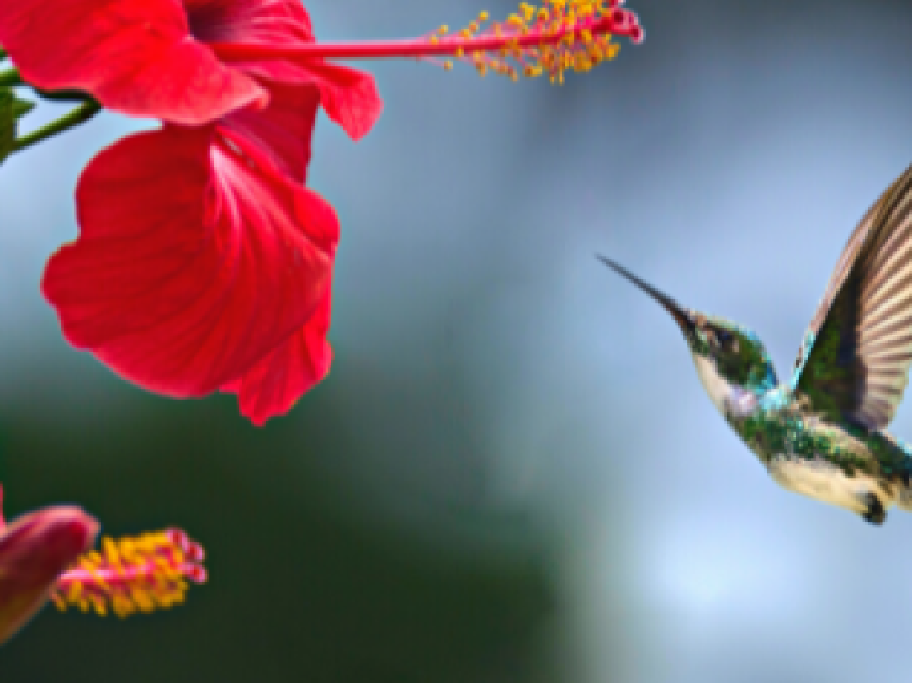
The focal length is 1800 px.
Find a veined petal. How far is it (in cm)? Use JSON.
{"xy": [190, 261], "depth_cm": 28.7}
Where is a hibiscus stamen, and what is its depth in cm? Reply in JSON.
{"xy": [492, 44], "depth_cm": 31.6}
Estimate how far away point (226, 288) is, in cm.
29.1
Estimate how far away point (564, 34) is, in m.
0.316
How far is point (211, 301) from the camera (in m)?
0.289
